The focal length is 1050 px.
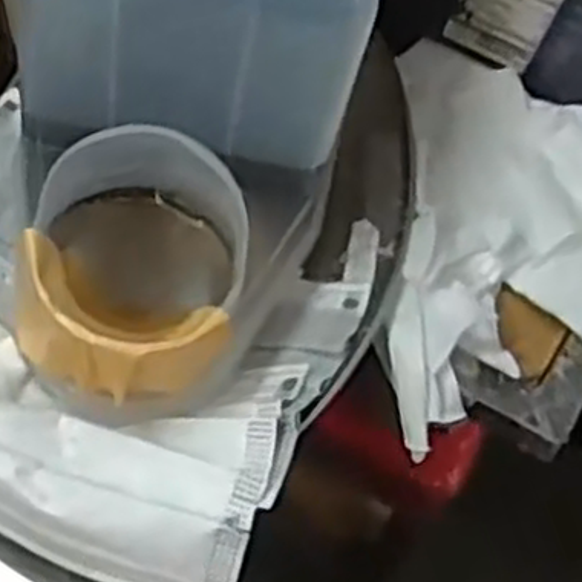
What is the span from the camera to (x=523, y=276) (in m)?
0.515

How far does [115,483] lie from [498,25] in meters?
0.299

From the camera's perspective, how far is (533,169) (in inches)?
21.04

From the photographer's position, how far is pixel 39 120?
0.437m

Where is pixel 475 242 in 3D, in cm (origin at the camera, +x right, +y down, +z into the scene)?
(8.4, -2.3, 50.6)

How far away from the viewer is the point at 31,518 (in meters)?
0.396

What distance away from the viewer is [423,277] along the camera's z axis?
18.74 inches

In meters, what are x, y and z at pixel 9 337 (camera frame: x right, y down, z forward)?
(-0.120, 0.020, 0.437)

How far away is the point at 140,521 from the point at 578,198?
27.0 centimetres

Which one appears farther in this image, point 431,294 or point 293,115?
point 431,294

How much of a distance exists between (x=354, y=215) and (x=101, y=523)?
0.647 ft

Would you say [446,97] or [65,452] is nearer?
[65,452]

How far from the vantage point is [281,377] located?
44.6cm

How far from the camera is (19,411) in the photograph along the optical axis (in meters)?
0.415

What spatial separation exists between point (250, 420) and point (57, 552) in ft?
0.299

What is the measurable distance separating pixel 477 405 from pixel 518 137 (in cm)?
14.6

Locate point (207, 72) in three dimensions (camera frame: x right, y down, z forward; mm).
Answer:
(-32, -83, 398)

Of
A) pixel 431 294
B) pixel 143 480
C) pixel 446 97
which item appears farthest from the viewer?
pixel 446 97

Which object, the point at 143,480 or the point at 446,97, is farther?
the point at 446,97

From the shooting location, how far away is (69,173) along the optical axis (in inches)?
16.10

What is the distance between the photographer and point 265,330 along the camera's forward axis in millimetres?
468

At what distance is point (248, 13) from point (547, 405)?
0.222 meters

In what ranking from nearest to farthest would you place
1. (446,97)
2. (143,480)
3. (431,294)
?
(143,480)
(431,294)
(446,97)
